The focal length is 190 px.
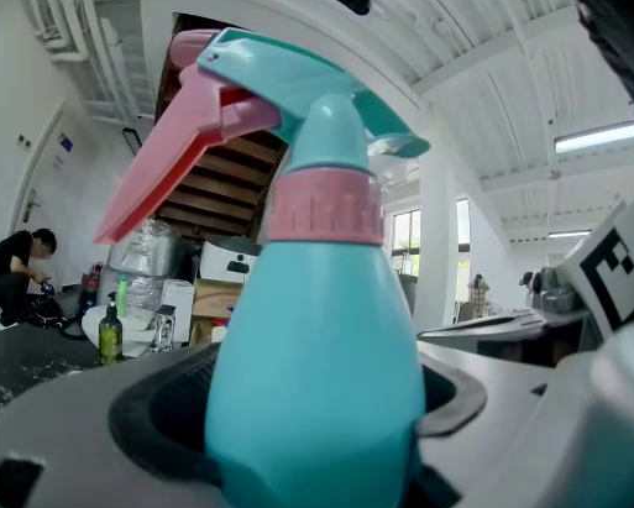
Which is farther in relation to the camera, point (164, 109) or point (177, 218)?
point (177, 218)

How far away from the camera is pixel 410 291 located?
5.267 feet

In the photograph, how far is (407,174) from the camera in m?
5.522

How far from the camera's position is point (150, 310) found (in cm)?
97.2

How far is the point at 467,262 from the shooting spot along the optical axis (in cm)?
502.4

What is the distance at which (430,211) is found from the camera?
1317mm

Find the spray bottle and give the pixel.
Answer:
(318, 346)

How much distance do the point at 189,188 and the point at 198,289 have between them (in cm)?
146.9

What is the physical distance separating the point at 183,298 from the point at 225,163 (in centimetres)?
142.8

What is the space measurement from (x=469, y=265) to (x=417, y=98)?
573.1 cm

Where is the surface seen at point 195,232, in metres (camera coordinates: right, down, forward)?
(-1.529, -0.266, 2.085)

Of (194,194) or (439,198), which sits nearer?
(439,198)

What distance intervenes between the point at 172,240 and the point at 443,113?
8.946 ft

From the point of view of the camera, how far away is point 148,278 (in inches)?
42.26

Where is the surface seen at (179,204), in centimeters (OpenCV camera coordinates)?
(-163.7, -59.5, 187.3)

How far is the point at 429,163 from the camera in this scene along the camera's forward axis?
1368mm

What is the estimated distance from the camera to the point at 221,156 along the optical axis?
1645mm
